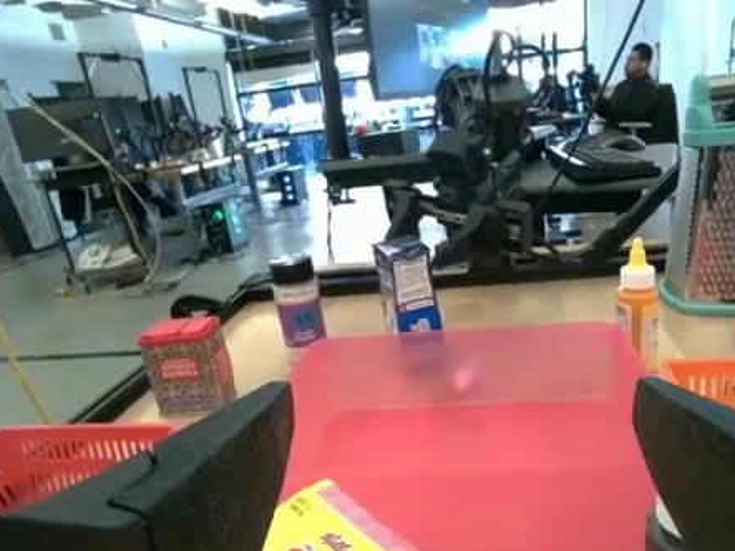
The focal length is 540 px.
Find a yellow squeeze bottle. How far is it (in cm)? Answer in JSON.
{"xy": [636, 292], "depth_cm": 44.7}
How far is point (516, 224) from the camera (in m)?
0.546
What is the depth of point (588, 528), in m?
0.285
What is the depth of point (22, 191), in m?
4.873
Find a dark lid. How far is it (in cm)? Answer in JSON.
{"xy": [294, 266], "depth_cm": 57.4}
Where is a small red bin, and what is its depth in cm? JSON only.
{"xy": [29, 462], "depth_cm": 38.5}
